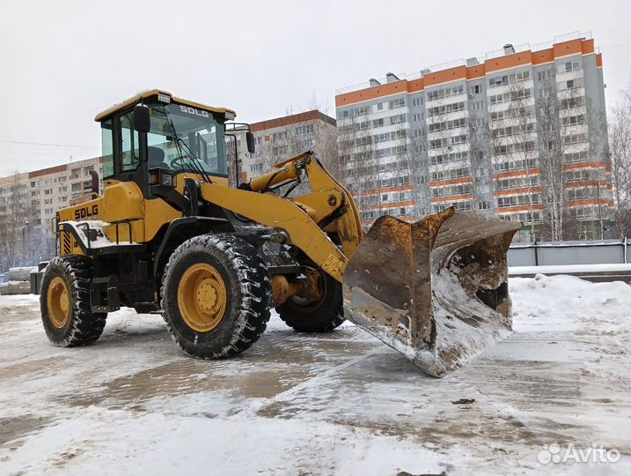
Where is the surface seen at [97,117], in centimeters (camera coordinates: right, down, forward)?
(-312, -172, 693)

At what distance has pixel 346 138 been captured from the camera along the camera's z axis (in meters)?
29.2

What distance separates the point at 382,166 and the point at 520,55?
20.6 metres

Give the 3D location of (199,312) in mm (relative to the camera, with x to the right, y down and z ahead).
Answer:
(-1245, 797, 5199)

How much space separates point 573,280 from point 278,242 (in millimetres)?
5704

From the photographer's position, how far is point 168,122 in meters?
6.26

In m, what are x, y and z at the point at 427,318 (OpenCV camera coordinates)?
(0.85, 0.61, 3.70)

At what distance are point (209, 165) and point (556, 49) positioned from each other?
169ft

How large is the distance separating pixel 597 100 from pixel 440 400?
2176 inches

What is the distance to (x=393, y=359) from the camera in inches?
187

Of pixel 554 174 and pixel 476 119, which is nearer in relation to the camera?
pixel 554 174

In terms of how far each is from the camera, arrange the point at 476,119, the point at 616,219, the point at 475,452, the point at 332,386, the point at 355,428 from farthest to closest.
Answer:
the point at 476,119 > the point at 616,219 > the point at 332,386 > the point at 355,428 > the point at 475,452

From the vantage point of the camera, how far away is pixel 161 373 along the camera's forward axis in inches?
182

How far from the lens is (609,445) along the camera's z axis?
244cm

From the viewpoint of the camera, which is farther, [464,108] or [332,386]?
[464,108]

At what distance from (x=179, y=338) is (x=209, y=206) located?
5.27ft

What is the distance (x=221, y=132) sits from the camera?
6941 millimetres

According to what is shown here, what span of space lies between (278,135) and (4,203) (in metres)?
38.4

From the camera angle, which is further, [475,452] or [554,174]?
[554,174]

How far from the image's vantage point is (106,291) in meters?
6.43

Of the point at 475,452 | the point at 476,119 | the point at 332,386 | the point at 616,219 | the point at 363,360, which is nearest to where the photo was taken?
the point at 475,452

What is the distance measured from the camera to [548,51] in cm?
4866

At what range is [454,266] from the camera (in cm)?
552
